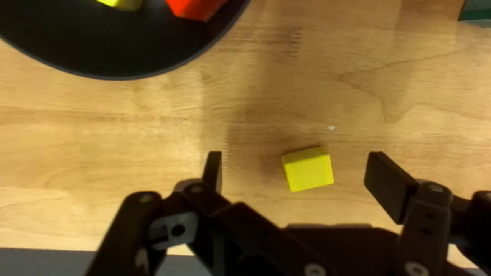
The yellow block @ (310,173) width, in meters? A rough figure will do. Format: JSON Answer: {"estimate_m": 0.04}
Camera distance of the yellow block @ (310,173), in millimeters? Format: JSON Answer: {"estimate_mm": 233}
